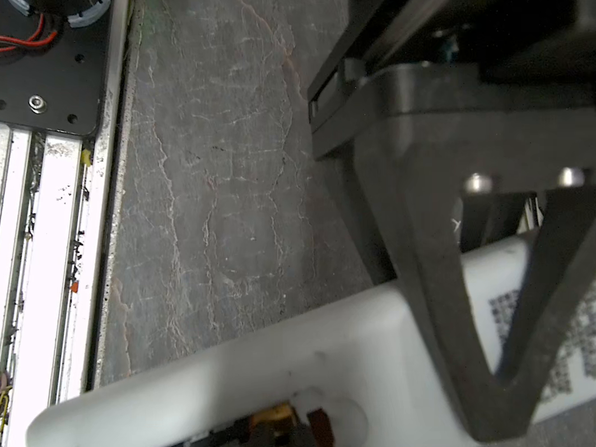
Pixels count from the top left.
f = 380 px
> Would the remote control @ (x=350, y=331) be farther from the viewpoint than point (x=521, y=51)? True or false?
True.
